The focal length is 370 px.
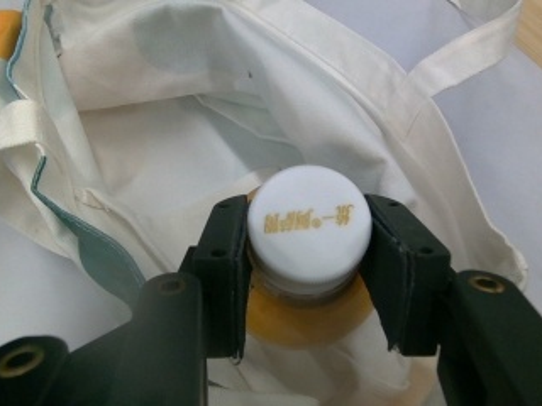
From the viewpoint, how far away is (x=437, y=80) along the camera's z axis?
19.9 cm

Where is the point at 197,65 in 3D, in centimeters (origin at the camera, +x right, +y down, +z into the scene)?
(-4.7, -8.8, 23.3)

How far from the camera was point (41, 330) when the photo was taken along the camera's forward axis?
0.241m

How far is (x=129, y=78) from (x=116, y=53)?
0.017 m

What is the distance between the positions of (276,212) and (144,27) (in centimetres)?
17.6

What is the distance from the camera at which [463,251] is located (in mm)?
172

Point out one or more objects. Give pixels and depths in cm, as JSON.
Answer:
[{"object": "orange bottle", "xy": [312, 318], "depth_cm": 9.5}, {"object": "open tote bag", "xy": [193, 159], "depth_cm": 27.4}]

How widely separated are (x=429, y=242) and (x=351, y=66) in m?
0.194

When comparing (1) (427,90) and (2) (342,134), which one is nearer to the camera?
(2) (342,134)

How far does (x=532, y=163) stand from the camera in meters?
0.270

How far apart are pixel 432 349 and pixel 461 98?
268 mm

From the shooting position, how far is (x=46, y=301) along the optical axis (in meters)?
0.247

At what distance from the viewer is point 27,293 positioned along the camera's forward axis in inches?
9.82

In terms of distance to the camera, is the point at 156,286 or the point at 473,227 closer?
the point at 156,286

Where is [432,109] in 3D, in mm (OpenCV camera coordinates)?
(85, -50, 193)

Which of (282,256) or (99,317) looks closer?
(282,256)

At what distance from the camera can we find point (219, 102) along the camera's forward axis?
0.917 feet

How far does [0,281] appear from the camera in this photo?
0.830 ft
